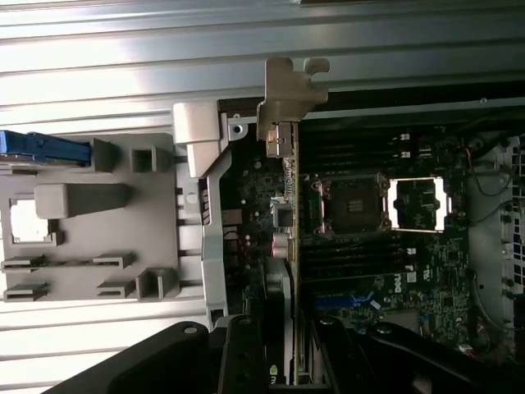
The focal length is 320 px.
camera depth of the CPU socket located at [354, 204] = 393 millimetres
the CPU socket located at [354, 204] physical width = 81 millimetres
